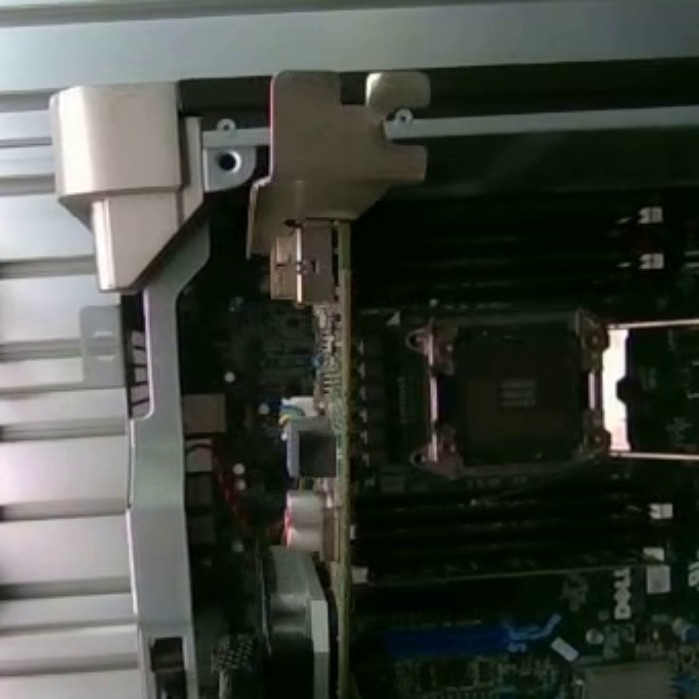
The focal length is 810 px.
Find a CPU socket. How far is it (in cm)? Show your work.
Position in the image: (513, 378)
Opposite edges: (430, 399), (602, 389)
Size in the image = √((602 - 430)² + (399 - 389)²) = 172 px
Physical size ≈ 8.1 cm
Distance from the camera = focal length × physical size / size in the image = 810 × 8.1 / 172 = 38.1 cm
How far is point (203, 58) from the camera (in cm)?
38.4
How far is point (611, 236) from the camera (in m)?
0.372
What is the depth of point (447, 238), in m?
0.372
